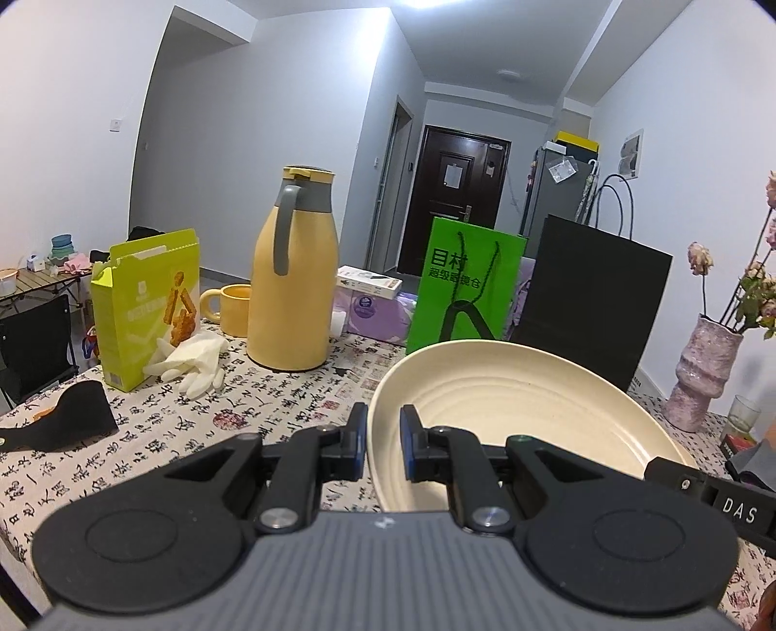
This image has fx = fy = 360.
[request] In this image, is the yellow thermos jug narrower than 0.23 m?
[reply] yes
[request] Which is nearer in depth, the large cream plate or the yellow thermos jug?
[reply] large cream plate
